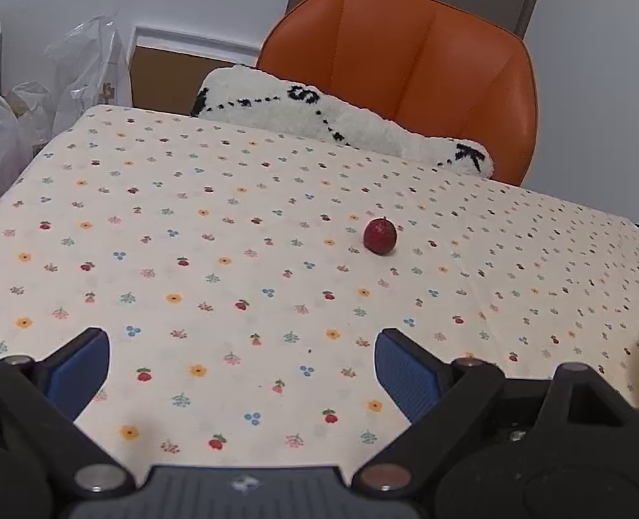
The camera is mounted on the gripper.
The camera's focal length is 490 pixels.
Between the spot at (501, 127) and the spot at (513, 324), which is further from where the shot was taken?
the spot at (501, 127)
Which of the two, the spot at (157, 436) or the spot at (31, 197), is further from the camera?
the spot at (31, 197)
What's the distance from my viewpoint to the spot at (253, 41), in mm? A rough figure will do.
approximately 1506 mm
